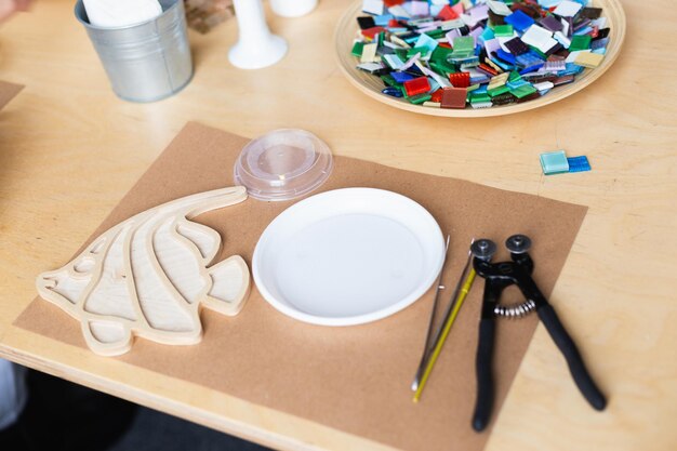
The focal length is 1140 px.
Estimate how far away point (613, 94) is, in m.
1.144
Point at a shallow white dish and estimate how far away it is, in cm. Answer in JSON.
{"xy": [347, 257], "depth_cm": 101.5}
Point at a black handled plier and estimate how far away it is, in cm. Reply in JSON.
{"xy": [533, 302], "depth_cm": 94.0}
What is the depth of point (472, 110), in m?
1.101
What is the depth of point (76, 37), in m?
1.349
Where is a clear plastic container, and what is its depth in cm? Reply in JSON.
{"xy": [283, 164], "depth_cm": 111.0}
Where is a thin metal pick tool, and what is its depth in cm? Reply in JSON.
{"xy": [443, 327], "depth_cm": 93.8}
